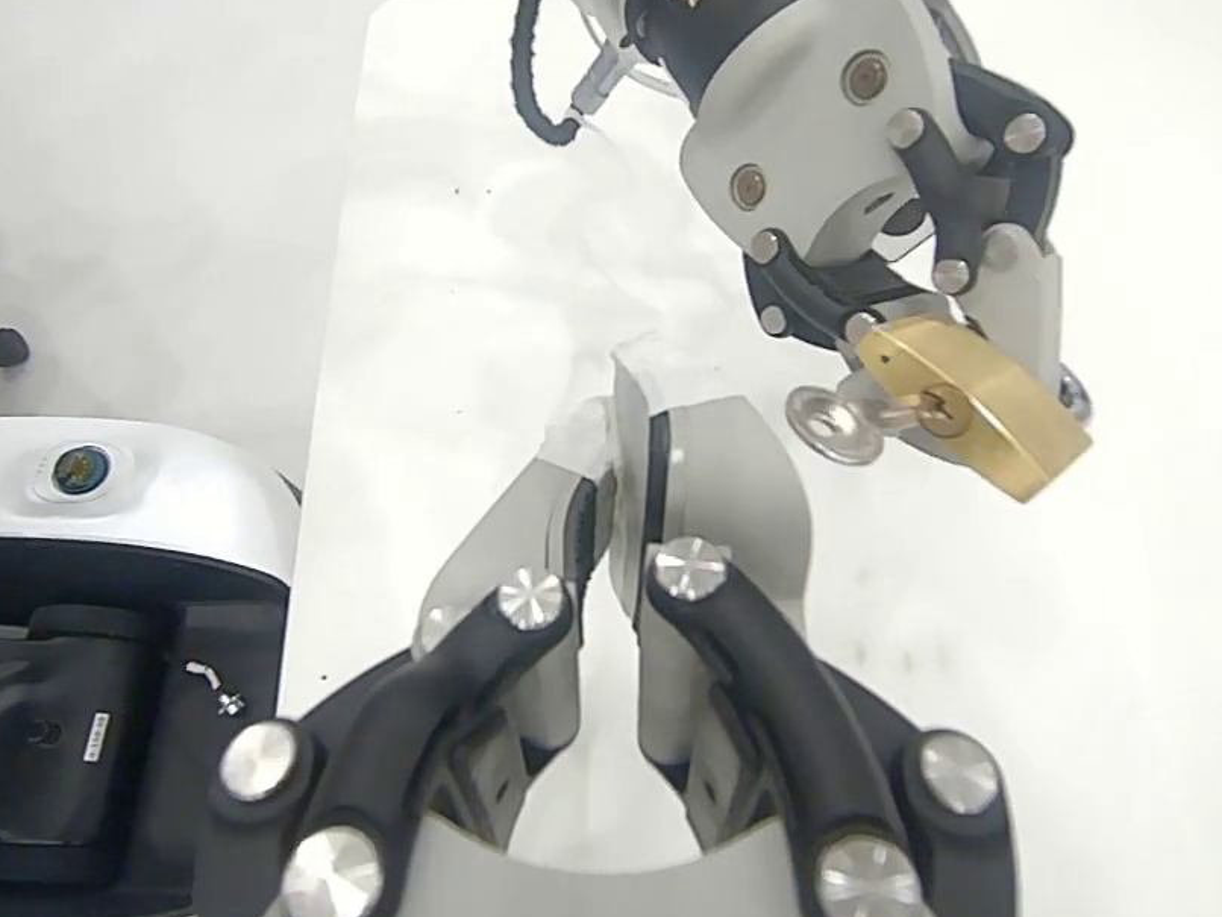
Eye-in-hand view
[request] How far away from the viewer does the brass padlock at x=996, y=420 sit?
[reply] That's 13.9 centimetres.
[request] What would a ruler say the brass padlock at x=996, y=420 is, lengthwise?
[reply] That's around 4.3 centimetres.
